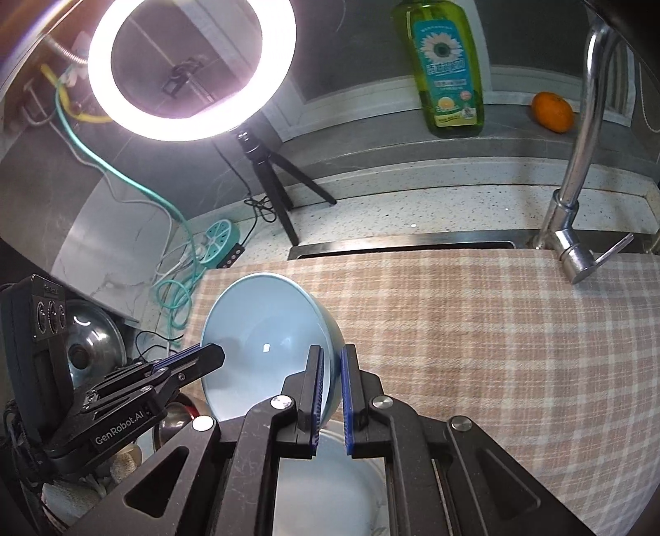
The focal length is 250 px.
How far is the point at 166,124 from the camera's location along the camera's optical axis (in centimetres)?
22.6

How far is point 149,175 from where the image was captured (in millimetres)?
437

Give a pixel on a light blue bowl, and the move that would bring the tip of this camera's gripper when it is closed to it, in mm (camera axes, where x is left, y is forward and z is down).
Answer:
(264, 330), offset (46, 37, -7)

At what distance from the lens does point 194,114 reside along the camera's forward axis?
0.230 meters

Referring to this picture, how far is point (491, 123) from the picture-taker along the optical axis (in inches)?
10.89

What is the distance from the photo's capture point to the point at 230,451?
62 millimetres

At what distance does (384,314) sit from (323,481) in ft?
0.655

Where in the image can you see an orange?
(552, 111)

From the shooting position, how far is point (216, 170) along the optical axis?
424 millimetres

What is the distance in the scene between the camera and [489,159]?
29.6cm

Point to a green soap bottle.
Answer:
(449, 74)

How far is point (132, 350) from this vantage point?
55.6 cm

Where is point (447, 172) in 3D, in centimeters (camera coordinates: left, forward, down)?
(-18.0, 33.8, -17.8)

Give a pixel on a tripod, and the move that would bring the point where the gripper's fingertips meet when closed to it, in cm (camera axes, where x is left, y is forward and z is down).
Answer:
(272,173), offset (8.9, 21.4, -20.3)

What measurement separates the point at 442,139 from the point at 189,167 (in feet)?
1.530

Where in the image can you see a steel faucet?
(578,164)

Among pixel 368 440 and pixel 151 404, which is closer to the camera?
pixel 368 440

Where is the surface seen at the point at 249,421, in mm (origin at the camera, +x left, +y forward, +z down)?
(25, 67, 41)

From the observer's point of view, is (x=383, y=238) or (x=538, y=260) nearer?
(x=538, y=260)

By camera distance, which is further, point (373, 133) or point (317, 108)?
point (317, 108)

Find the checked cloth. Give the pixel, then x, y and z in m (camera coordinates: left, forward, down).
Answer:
[474, 330], at (-0.149, 0.235, 0.045)

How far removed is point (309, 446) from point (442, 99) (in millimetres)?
366

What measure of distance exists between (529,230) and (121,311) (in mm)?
816
